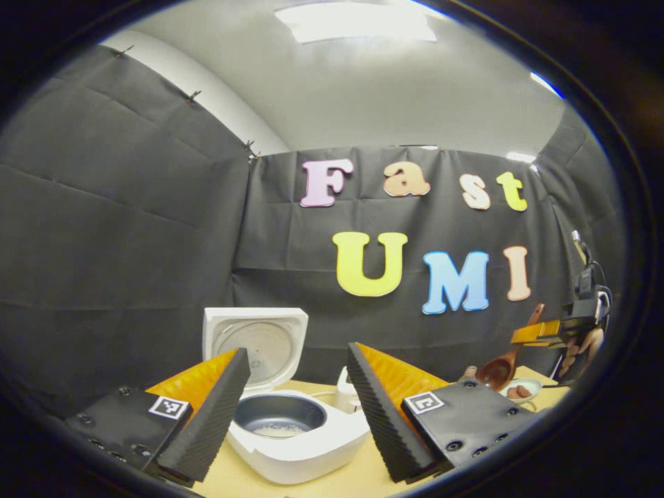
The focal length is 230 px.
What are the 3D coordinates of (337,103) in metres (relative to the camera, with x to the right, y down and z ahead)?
(0.152, -2.001, 2.149)

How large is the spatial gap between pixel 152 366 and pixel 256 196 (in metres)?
1.187

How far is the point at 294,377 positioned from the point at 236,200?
115.3 centimetres

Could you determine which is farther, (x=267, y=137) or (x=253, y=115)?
(x=267, y=137)

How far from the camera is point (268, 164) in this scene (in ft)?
4.371

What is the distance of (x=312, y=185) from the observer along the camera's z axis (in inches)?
47.88

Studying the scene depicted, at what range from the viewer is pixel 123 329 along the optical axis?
18.30 inches

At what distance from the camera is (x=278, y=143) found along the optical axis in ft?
9.435

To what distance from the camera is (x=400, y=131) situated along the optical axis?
8.162ft

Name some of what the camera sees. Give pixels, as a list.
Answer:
- little rice (277, 430)
- light wooden table (350, 477)
- small plate (523, 392)
- wooden spoon (502, 366)

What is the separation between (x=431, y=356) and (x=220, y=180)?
147.4cm

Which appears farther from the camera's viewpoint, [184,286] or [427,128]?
[427,128]

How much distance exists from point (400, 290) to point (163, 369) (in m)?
1.123

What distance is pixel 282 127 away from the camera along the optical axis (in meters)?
2.642

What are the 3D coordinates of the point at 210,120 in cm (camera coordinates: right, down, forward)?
(-63.7, -83.4, 89.7)

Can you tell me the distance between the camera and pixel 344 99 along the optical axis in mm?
2067

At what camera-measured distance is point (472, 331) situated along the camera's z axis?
0.828m

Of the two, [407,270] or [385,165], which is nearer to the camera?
[407,270]
